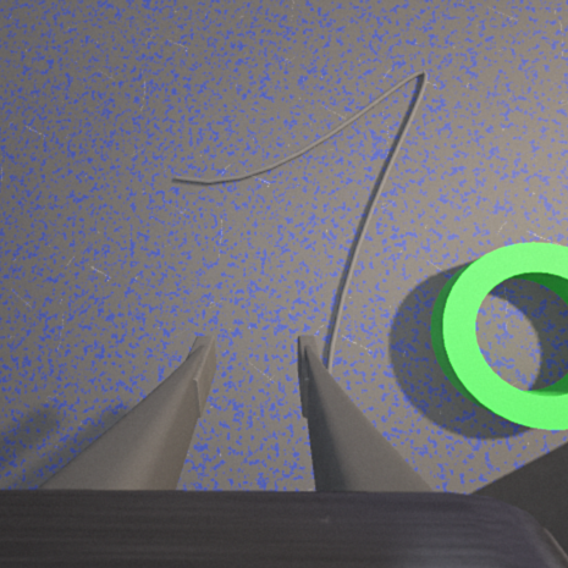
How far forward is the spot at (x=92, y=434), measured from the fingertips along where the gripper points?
6.5 centimetres along the approach axis.
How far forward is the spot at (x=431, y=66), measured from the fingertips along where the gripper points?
17.5 centimetres along the approach axis.
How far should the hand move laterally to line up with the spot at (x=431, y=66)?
That's 13.1 centimetres right.
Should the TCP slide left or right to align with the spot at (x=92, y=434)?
Left for the spot at (x=92, y=434).
